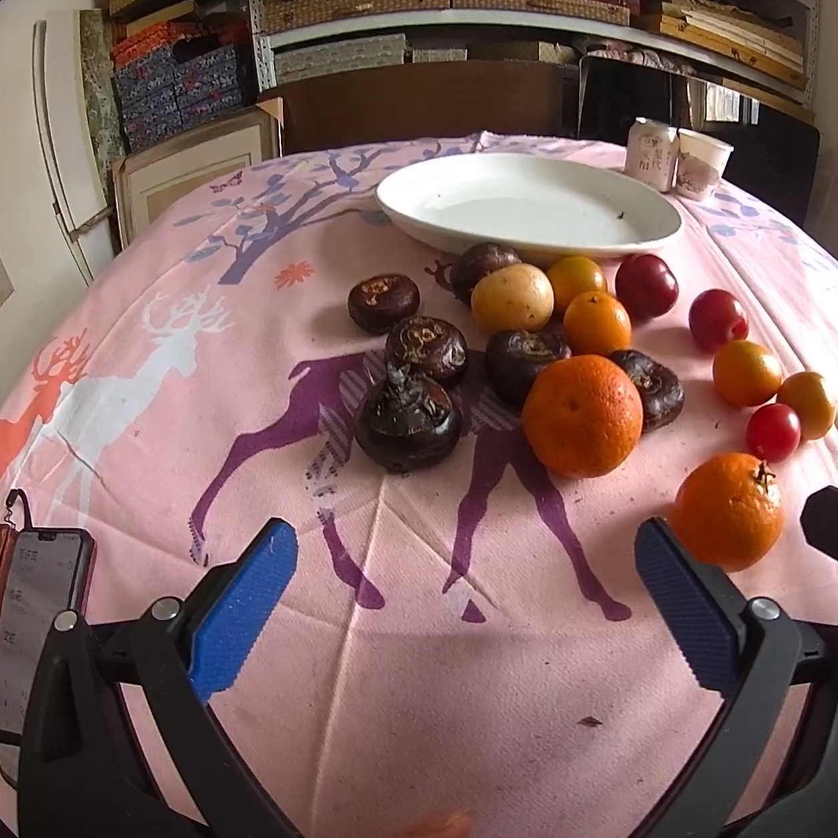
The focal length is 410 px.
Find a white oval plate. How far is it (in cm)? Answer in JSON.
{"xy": [546, 206], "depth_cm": 34.2}
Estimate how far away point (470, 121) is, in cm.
96.9
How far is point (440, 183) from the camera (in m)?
0.362
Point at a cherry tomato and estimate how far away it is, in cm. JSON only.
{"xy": [773, 430], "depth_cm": 15.0}
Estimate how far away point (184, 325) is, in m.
0.238
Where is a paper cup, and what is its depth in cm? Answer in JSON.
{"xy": [703, 155], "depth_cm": 36.1}
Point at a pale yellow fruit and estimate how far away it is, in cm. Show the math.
Position in the image: (513, 297)
Endpoints: (470, 300), (553, 295)
Apparent size = √((553 - 470)² + (300 - 295)²) = 83 px
Real size ≈ 4.1 cm
Depth = focal length · real size / apparent size = 410 · 4.1 / 83 = 20.3 cm
